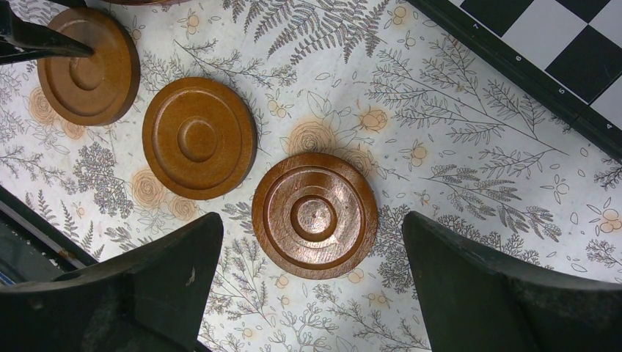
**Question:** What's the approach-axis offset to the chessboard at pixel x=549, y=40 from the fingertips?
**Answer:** 12.0 centimetres

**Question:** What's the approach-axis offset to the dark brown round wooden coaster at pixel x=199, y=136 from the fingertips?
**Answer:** 13.3 centimetres

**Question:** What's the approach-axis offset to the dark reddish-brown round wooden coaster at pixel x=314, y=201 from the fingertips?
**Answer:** 7.7 centimetres

